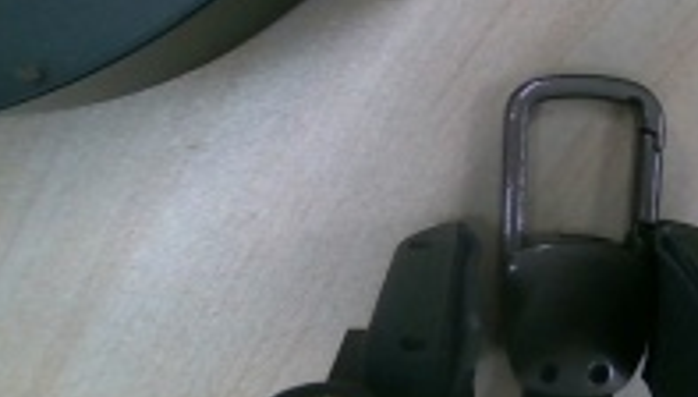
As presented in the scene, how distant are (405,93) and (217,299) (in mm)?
40

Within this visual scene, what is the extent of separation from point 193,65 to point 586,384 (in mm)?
63

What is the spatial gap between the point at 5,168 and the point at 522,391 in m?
0.077

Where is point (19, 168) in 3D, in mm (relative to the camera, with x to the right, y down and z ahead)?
(-44, -4, 115)

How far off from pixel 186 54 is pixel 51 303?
45 mm

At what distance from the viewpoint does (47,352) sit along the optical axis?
0.119 meters

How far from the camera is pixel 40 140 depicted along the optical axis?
0.114 metres

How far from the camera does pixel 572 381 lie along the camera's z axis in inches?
3.31

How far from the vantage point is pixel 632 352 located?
3.30 inches

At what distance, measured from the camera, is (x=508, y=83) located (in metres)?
0.104

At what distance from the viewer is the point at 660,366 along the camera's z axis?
8.4 cm

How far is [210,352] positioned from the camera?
0.380 ft

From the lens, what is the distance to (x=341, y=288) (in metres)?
0.112

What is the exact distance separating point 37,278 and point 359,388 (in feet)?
0.215

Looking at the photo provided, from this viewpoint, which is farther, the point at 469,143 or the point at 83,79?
the point at 469,143

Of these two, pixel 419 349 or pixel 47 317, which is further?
pixel 47 317

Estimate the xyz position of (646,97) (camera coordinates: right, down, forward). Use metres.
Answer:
(0.040, -0.014, 0.099)

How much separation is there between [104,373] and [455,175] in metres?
0.059

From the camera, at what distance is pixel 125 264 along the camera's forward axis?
115 millimetres

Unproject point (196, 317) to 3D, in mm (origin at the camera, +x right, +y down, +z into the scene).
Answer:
(-21, 17, 115)
